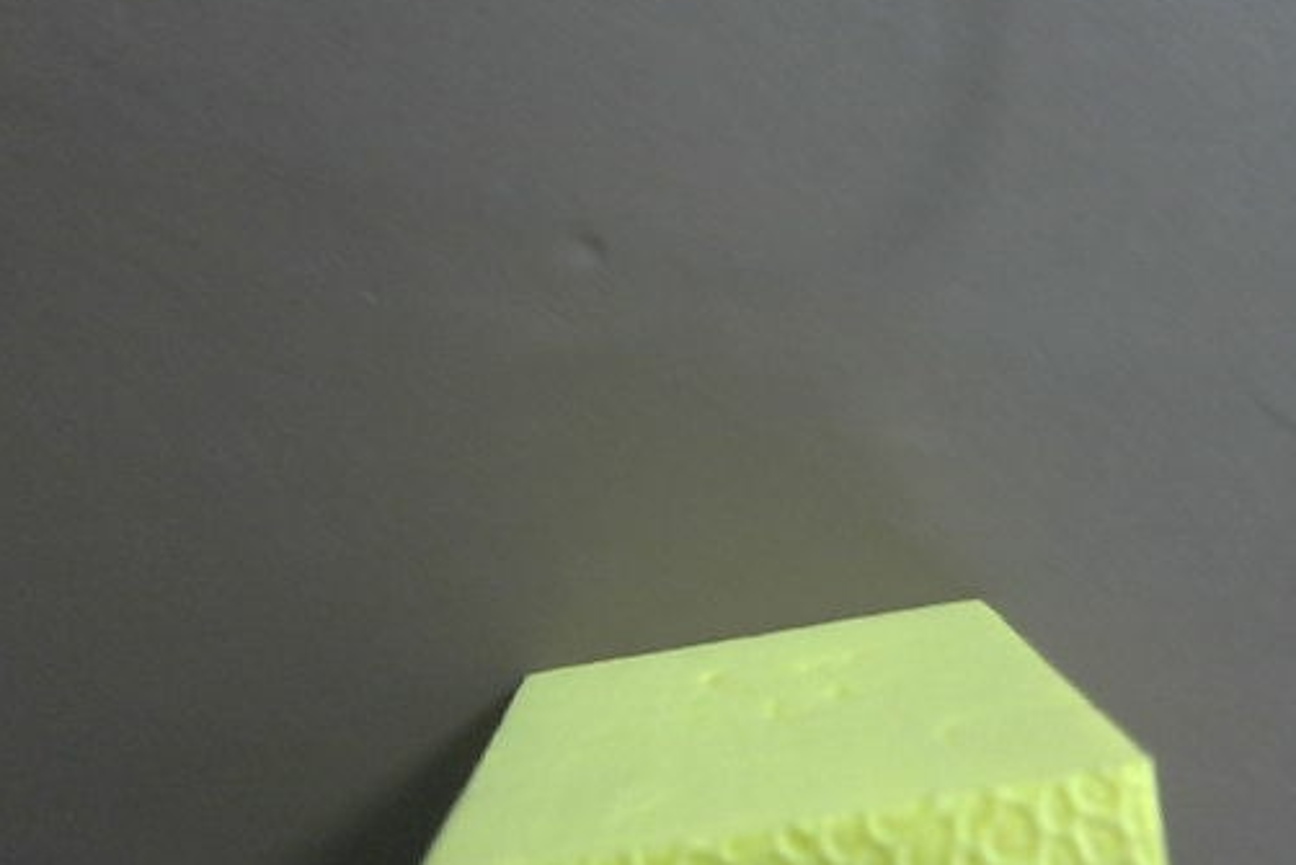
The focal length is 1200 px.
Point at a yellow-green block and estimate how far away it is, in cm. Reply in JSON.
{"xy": [817, 843], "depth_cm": 9.7}
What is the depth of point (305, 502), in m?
0.15
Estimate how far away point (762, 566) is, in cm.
15.8
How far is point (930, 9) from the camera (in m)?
0.15
